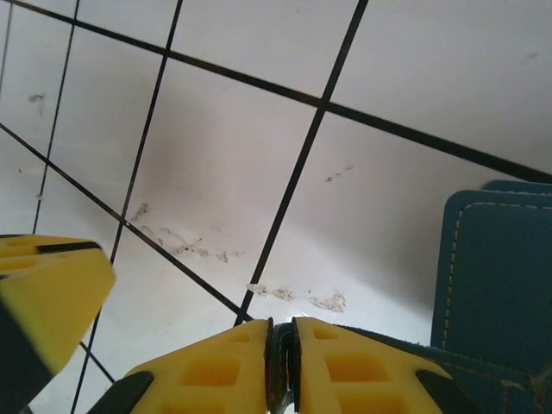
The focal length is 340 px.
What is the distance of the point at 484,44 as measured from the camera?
0.347ft

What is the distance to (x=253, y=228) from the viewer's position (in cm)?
15.5

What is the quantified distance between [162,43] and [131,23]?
32 mm

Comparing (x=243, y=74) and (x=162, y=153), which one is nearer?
(x=243, y=74)

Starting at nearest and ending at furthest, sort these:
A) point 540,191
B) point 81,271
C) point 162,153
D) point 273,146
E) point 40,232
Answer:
point 540,191
point 81,271
point 273,146
point 162,153
point 40,232

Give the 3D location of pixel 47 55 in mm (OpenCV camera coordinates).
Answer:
(-169, -115, 249)

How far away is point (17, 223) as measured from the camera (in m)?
0.28

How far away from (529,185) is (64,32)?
0.937 ft

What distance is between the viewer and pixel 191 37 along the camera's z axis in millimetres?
172

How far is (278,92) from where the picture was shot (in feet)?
0.48

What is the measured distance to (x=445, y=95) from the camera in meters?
0.11

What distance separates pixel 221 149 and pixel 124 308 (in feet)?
0.39

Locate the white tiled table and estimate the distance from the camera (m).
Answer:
(216,147), 0.165 m

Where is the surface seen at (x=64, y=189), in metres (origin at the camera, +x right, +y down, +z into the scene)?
(-0.151, -0.015, 0.242)

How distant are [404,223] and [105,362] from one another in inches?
8.25

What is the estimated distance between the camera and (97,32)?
21.5 centimetres

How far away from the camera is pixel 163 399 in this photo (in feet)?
0.18

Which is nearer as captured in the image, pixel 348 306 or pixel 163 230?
pixel 348 306
